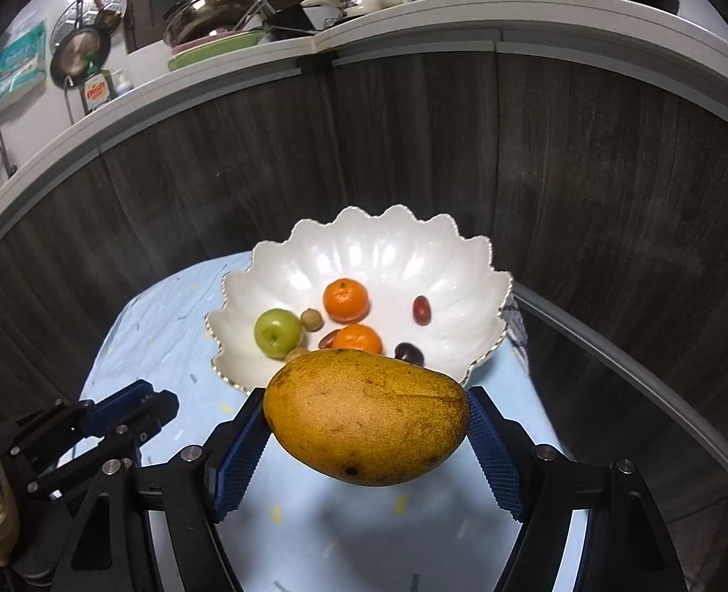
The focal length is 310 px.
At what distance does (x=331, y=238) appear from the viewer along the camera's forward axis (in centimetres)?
38.2

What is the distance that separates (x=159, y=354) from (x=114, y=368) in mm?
91

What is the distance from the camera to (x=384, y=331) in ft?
1.010

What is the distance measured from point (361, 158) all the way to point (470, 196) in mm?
261

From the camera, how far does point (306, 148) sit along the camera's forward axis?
0.569 meters

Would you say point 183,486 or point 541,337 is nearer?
point 183,486

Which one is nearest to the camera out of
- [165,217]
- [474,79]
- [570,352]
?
[474,79]

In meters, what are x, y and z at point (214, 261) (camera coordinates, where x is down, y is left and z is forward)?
(-0.060, 0.255, 0.474)

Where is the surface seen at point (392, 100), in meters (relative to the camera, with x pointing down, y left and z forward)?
(-0.306, -0.044, 0.405)

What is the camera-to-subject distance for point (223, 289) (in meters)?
0.299

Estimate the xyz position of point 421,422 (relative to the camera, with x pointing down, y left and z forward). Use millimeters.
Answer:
(40, -18, 89)

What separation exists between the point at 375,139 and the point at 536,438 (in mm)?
506

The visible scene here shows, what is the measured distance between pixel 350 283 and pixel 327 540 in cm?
23.6

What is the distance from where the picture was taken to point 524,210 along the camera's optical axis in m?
0.333

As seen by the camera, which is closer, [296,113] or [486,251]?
[486,251]

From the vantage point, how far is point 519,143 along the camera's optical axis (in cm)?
28.7

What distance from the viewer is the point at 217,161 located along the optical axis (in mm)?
473

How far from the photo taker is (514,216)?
0.350m

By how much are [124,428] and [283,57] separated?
0.589 m

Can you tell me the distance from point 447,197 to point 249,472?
0.438 meters

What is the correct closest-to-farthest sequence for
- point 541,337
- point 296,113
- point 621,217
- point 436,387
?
point 436,387 → point 621,217 → point 541,337 → point 296,113

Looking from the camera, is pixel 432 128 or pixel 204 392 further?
pixel 432 128

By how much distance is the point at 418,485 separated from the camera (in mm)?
193
